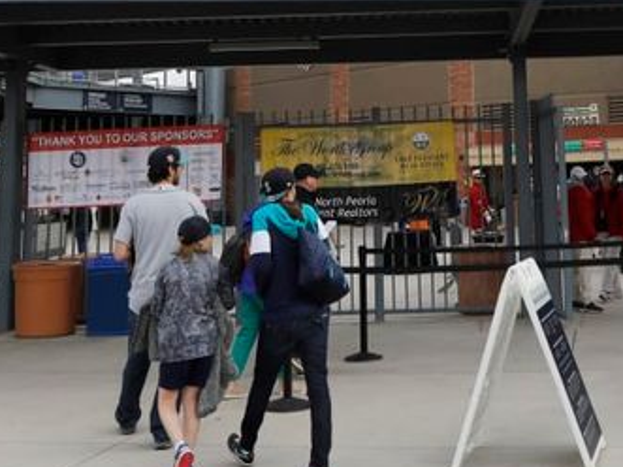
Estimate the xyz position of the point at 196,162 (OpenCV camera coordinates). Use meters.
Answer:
(-1.24, -0.84, 10.37)

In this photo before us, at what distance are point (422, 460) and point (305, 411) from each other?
1533 mm

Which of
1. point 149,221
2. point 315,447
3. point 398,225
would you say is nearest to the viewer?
point 315,447

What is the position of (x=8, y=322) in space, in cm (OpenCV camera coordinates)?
(-333, 97, 1073)

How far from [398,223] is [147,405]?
4287mm

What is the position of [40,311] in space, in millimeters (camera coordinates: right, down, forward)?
(-2836, 805, 10183)

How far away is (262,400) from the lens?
188 inches

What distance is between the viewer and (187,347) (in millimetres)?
4750

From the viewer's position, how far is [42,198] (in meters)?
10.7

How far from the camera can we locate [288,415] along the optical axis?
614 centimetres

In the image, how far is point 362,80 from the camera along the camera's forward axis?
2950 centimetres

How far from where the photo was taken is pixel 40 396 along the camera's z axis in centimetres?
710

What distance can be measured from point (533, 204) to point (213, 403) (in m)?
5.71

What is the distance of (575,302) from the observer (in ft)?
34.3

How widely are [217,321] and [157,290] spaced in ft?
1.18

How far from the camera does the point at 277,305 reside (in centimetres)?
468

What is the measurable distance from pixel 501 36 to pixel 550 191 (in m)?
2.14

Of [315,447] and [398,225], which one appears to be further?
[398,225]

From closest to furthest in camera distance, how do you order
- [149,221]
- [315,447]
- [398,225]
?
[315,447]
[149,221]
[398,225]

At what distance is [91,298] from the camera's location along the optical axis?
10.1 meters

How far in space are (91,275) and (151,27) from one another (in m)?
2.85
